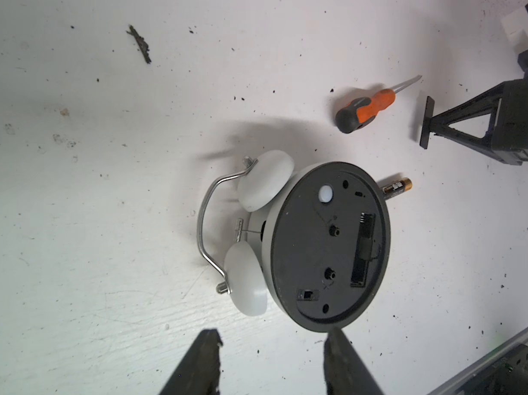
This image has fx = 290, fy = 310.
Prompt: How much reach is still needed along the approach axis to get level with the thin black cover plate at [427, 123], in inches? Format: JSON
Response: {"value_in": 10.7}

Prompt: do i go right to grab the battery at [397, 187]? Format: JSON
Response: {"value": true}

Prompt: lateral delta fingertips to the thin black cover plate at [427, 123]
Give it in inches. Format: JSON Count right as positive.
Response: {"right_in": 7.2}

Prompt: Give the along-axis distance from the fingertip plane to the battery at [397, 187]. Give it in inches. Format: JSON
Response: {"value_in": 8.3}

